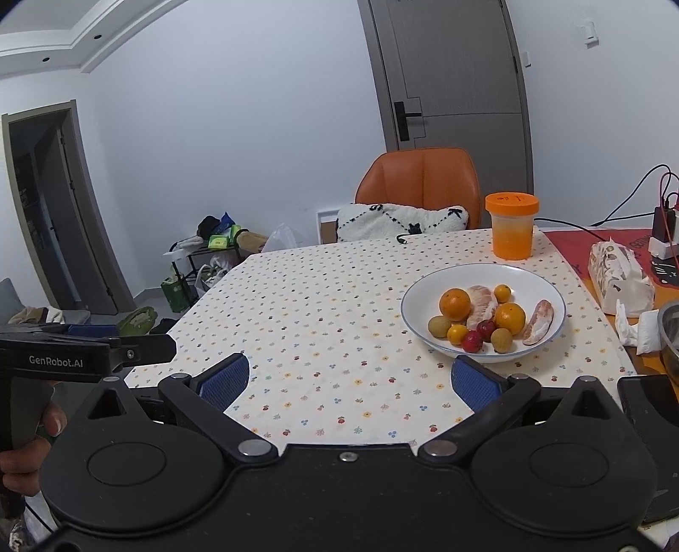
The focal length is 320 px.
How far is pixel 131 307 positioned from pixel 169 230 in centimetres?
89.4

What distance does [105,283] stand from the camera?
233.7 cm

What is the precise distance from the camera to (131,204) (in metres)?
2.14

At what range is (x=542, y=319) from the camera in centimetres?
30.3

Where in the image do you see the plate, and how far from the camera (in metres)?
[548, 293], 0.349 metres

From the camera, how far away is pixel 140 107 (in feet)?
5.75

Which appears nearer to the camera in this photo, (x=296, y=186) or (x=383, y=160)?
(x=383, y=160)

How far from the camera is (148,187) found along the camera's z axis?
2.05m

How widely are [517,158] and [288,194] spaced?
1.44 m

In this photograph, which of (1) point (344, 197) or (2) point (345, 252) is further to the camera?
(1) point (344, 197)

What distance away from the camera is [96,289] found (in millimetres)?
2369

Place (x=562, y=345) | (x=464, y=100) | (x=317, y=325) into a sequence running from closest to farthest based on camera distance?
(x=562, y=345), (x=317, y=325), (x=464, y=100)

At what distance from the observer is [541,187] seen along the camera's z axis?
151.5 centimetres

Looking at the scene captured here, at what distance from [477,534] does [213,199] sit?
2.30 m

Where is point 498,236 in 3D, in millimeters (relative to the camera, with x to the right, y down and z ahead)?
(267, -79, 520)

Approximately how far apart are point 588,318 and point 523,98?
1696 mm

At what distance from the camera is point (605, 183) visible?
34.01 inches

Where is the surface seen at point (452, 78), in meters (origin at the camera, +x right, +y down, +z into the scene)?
(0.584, -1.138, 1.457)
